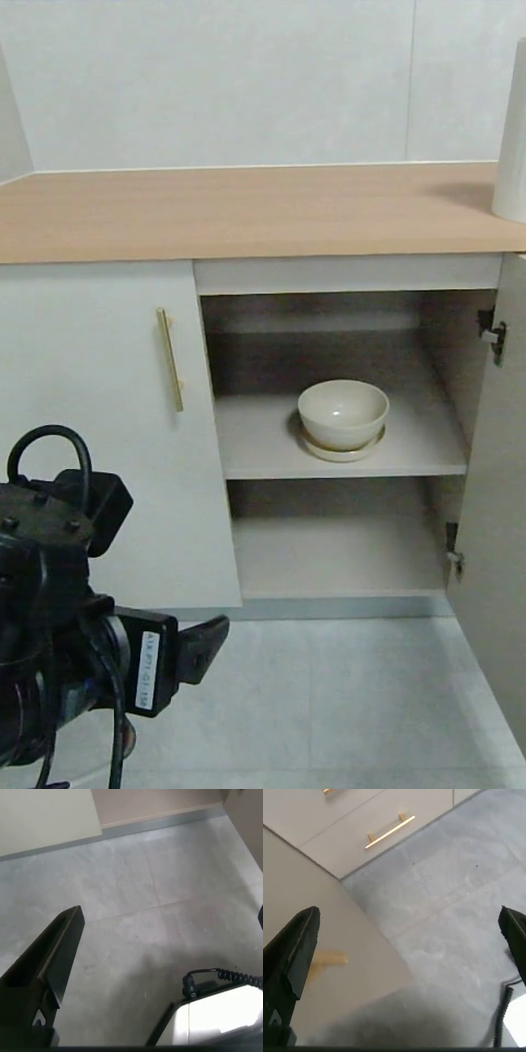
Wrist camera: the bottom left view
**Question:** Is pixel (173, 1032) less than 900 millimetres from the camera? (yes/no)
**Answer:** Yes

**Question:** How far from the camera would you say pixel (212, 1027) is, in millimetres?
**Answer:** Roughly 448 millimetres from the viewpoint.

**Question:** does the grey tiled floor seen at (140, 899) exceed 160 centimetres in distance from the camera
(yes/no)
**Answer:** No

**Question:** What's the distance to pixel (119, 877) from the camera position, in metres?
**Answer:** The camera is 0.769 metres from pixel (119, 877).

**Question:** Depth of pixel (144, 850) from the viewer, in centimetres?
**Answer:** Pixel (144, 850) sits about 77.6 centimetres away.

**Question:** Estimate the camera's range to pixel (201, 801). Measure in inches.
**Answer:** That's 25.4 inches.

